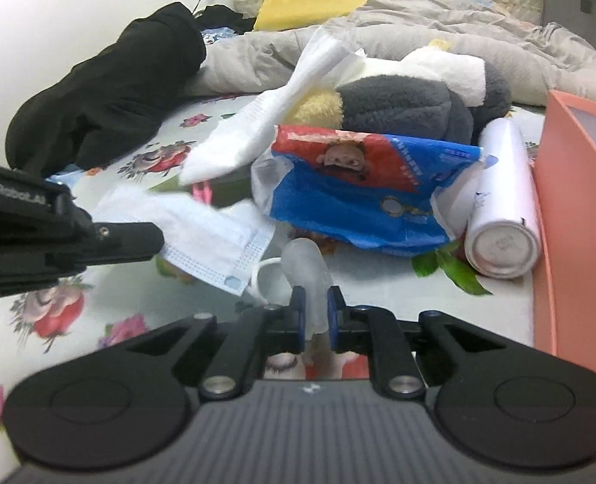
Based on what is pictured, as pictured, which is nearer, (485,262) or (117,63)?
(485,262)

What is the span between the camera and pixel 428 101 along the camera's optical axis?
23.3 centimetres

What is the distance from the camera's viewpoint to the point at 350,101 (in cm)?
21.7

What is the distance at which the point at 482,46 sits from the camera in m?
0.40

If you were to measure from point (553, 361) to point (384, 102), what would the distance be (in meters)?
0.21

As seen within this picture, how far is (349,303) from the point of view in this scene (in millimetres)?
217

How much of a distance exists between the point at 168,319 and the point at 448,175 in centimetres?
22.4

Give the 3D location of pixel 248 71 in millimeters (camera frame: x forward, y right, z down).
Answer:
(546, -100, -327)

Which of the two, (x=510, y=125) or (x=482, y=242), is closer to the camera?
(x=482, y=242)

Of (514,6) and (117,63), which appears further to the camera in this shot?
(514,6)

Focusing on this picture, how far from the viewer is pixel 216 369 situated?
70 millimetres

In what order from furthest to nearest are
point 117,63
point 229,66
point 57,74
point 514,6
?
point 514,6, point 57,74, point 229,66, point 117,63

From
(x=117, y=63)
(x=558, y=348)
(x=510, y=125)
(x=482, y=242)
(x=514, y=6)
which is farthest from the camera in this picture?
(x=514, y=6)

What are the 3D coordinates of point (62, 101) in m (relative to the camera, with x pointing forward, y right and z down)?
(0.403, -0.420, -0.236)

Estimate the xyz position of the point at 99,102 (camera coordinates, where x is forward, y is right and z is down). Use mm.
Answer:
(412, -331, -222)

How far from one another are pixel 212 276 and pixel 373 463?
0.536ft

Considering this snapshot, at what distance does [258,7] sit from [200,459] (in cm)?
197.8

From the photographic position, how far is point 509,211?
0.600 ft

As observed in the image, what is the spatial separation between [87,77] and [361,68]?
0.47 meters

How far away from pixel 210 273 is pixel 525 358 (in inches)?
6.76

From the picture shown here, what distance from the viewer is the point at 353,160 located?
193 millimetres

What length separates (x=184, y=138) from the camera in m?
0.45

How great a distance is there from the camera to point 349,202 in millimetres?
216
